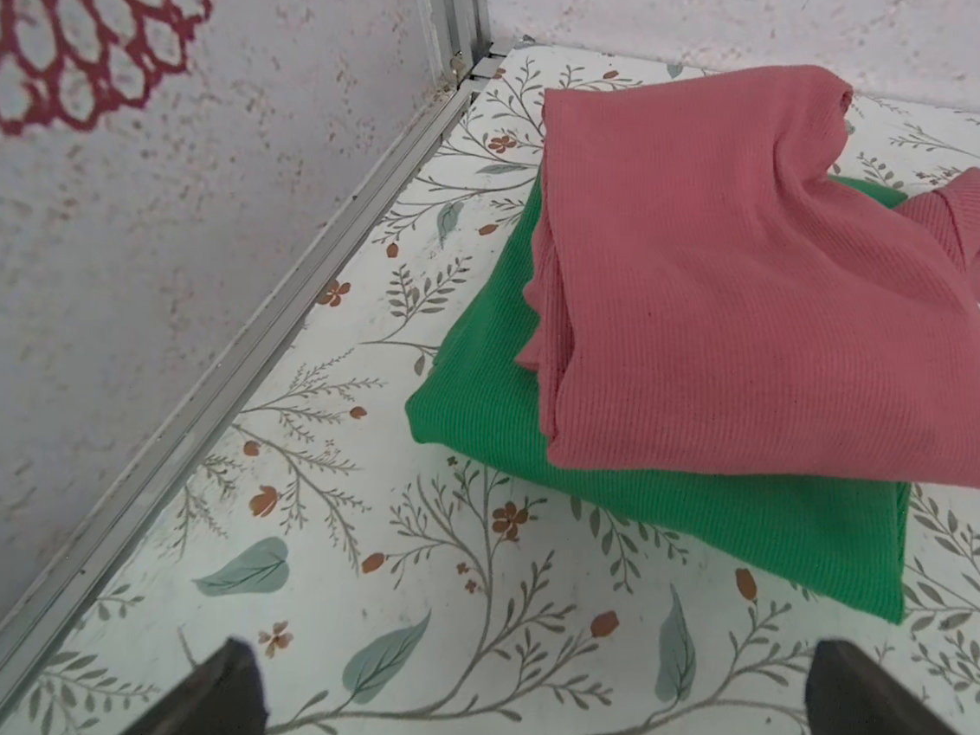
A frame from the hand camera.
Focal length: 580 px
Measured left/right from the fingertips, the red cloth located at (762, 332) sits 64 mm right.
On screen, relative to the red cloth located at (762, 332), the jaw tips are lower.
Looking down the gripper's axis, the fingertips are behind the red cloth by 86 mm.
